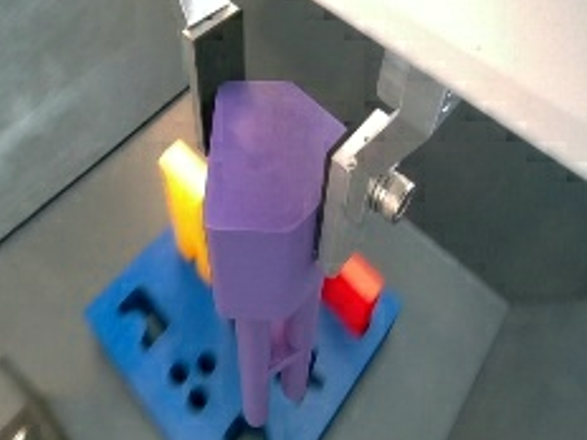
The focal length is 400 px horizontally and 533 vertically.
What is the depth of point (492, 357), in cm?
41.8
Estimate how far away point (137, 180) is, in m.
0.531
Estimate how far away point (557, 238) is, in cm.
39.4
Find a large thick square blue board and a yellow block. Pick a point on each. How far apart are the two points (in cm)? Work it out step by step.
Large thick square blue board: pixel (196, 431), depth ≈ 34.5 cm
Yellow block: pixel (183, 170), depth ≈ 33.6 cm
Difference across the image ≈ 17.0 cm
Depth difference = 34.5 − 33.6 = 0.9 cm
Distance = √(difference across the image² + depth difference²) = √(17.0² + 0.9²) = 17.0 cm
